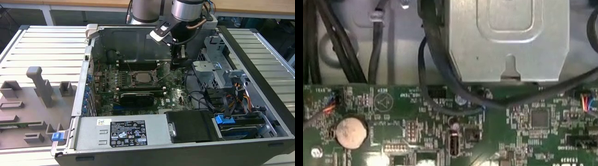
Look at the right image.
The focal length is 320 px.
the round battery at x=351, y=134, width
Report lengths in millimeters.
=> about 20 mm
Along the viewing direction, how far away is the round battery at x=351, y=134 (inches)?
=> about 8.0 in
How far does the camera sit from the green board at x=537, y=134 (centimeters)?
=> about 21.0 cm
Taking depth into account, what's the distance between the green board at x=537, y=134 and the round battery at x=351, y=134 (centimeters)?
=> about 12.0 cm
